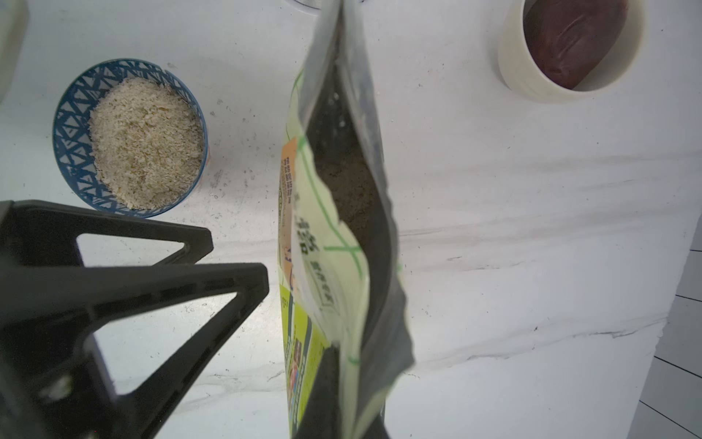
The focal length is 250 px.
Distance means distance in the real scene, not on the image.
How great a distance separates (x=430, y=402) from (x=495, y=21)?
40.2 cm

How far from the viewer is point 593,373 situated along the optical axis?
289 millimetres

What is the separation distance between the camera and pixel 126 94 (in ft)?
0.641

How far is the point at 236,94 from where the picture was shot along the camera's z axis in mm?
255

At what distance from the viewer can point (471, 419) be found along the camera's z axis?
0.920 feet

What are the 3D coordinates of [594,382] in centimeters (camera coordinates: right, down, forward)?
(29.8, 17.9, 28.9)

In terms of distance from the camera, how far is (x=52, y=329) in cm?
7.0

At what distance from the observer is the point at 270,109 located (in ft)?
0.842

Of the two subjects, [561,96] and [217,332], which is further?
[561,96]

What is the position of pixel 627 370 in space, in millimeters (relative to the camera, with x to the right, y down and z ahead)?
(341, 167, 292)

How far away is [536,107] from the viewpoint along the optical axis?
0.899 ft

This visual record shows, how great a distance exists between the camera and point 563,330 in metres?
0.284

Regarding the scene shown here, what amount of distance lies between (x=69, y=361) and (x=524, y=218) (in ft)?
1.159

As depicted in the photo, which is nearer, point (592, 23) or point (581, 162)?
point (592, 23)

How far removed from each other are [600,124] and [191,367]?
0.425m

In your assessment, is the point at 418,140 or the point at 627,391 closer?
the point at 418,140

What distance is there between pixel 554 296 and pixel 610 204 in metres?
0.119
